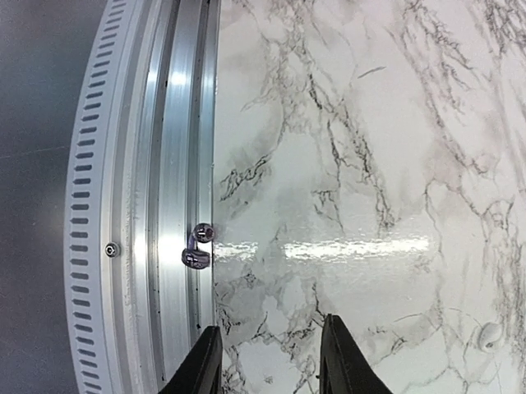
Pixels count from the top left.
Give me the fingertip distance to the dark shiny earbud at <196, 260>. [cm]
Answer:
10 cm away.
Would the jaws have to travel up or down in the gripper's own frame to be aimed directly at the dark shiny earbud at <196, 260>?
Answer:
The gripper should go down.
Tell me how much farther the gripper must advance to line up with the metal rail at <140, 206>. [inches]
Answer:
Something like 4 in.
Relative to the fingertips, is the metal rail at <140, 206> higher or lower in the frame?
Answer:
The metal rail at <140, 206> is higher in the frame.
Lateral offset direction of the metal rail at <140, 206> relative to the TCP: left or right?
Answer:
Left for the metal rail at <140, 206>.
